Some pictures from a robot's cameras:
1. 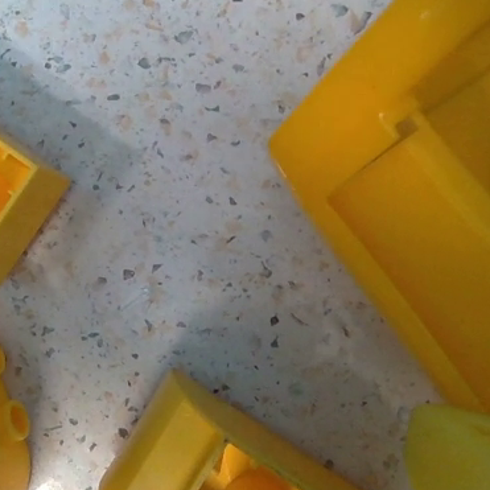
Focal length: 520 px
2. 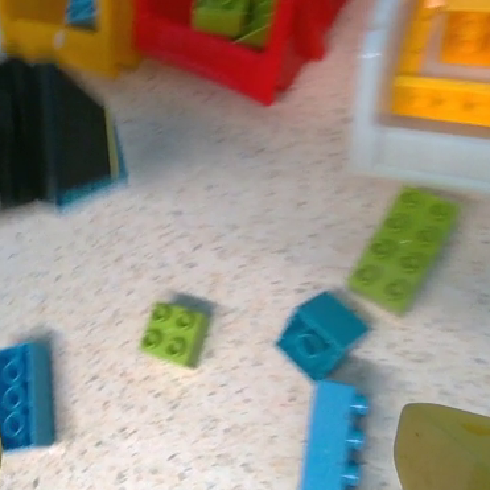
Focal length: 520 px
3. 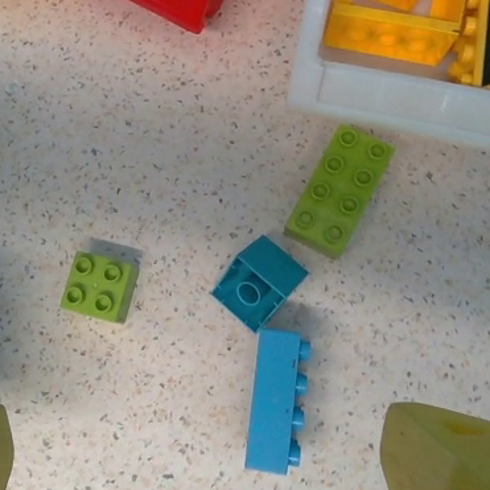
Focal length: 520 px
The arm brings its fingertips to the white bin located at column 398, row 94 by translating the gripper 4 inches right, 1 inch up and 7 inches forward.
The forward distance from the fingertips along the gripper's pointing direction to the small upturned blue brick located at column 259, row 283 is 6 inches.
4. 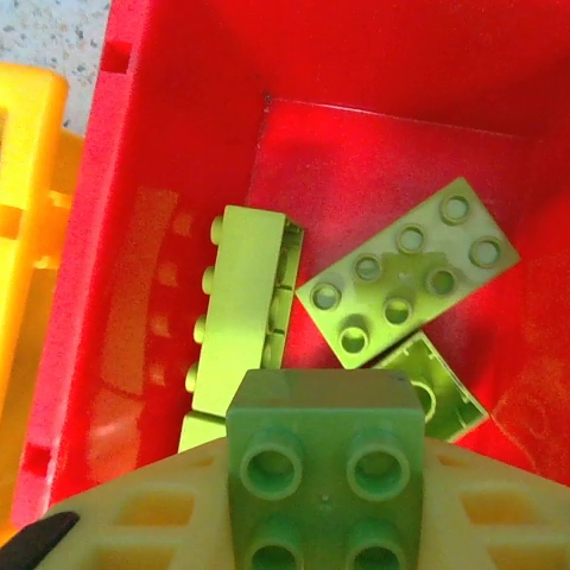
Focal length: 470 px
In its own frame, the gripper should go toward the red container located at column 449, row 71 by 1 inch right and 3 inches up.
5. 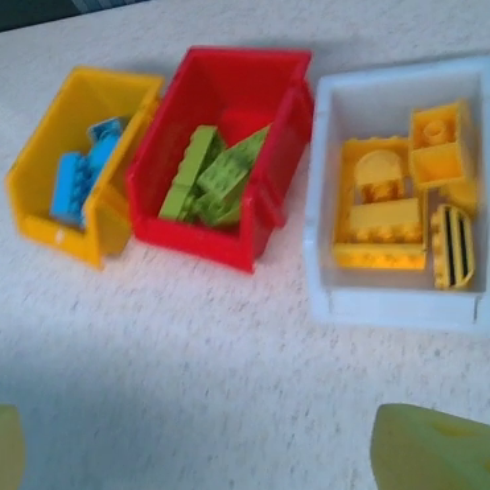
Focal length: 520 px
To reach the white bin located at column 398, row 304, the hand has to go right.
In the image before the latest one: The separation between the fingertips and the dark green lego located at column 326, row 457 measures 1 inch.
